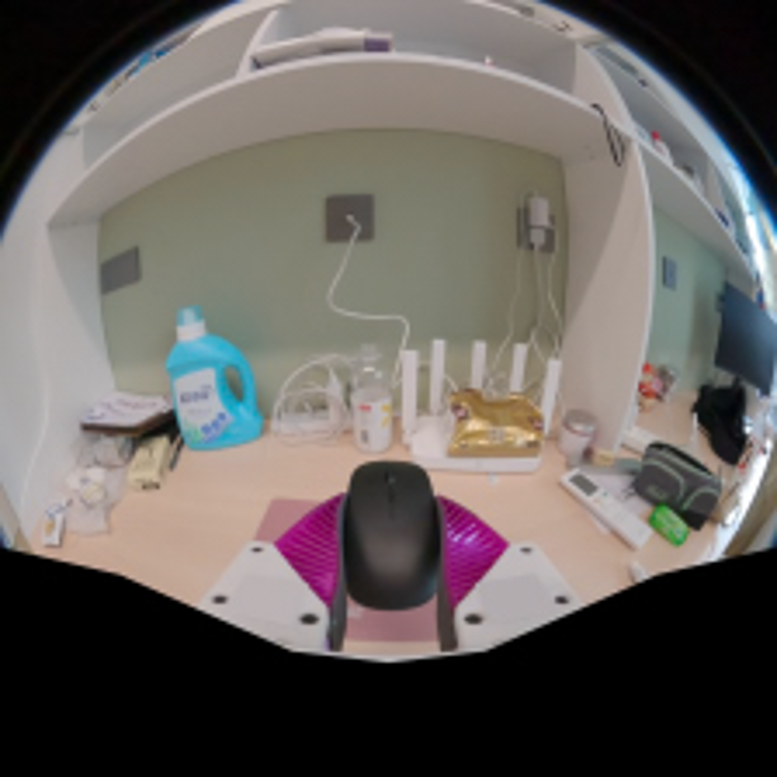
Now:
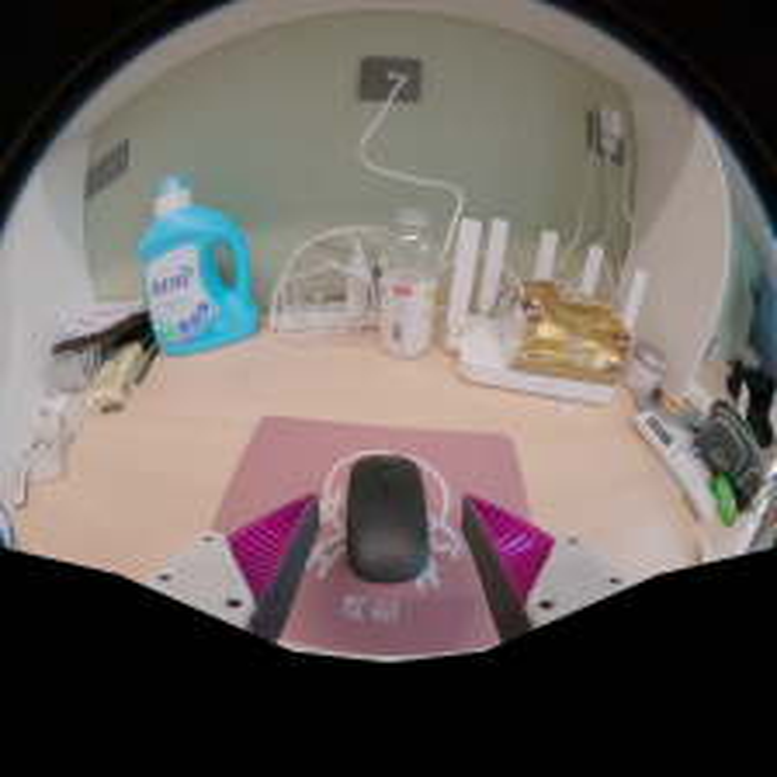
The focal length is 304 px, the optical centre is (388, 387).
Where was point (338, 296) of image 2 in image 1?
[323, 406]
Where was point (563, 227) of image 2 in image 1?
[495, 328]
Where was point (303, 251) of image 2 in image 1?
[294, 371]
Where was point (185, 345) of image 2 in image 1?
[208, 443]
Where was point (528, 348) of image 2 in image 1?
[459, 440]
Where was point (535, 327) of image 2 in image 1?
[464, 424]
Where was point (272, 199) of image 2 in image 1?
[267, 329]
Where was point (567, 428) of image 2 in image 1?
[495, 494]
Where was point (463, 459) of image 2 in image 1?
hidden
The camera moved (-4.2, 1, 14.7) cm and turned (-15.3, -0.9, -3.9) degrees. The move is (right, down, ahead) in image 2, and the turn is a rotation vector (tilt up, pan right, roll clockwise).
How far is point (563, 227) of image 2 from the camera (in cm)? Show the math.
In image 1: (495, 328)
Lens distortion: too large to triangulate
Estimated depth ≈ 38.9 cm
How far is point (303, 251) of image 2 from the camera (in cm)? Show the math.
In image 1: (294, 371)
Lens distortion: too large to triangulate
Estimated depth ≈ 42.9 cm
